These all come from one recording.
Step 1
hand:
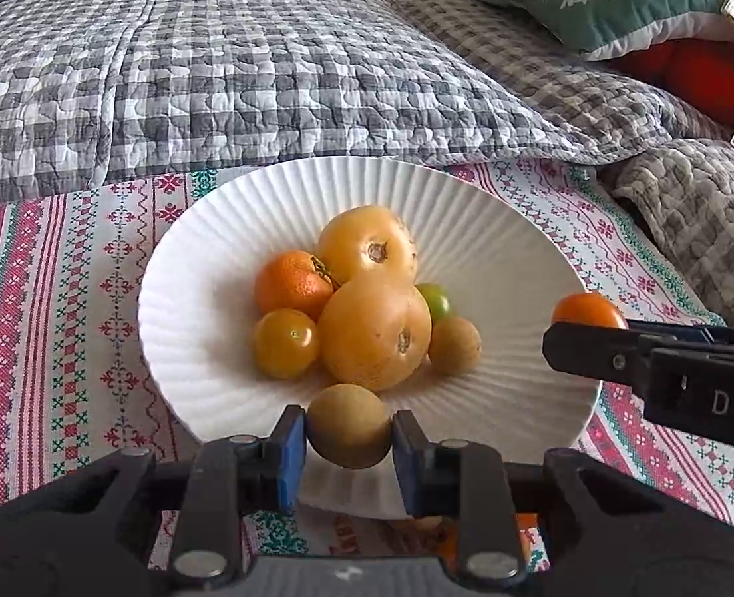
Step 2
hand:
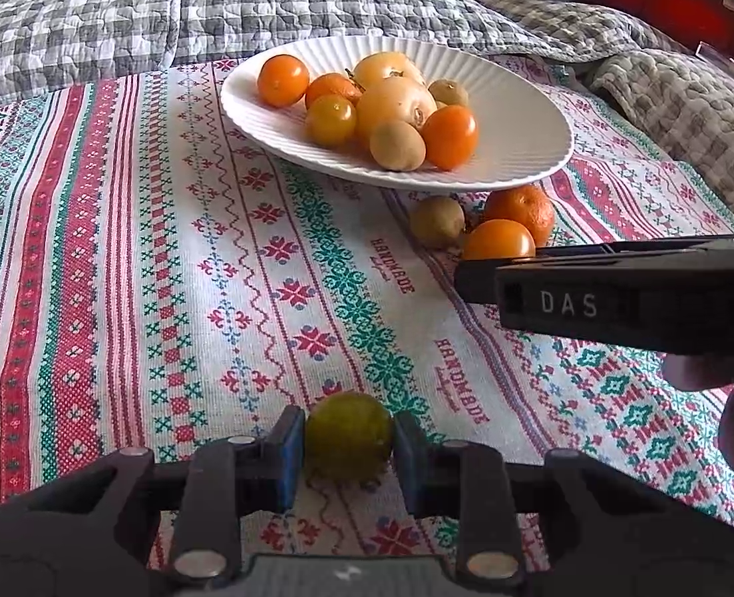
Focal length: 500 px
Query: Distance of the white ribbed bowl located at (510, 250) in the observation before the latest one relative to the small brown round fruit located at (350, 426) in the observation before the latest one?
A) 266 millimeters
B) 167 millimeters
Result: B) 167 millimeters
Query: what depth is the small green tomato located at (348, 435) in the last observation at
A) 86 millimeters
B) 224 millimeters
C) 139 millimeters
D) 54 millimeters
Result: C) 139 millimeters
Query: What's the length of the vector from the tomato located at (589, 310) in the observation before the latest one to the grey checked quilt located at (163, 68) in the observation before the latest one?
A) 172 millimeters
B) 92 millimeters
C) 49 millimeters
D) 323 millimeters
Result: D) 323 millimeters
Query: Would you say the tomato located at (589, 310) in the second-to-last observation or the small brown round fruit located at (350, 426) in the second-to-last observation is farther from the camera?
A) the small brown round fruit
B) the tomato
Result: B) the tomato
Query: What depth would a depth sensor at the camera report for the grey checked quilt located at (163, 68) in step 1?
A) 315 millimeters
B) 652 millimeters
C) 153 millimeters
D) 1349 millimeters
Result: A) 315 millimeters
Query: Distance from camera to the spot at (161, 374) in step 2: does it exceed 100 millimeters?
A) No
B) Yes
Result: B) Yes
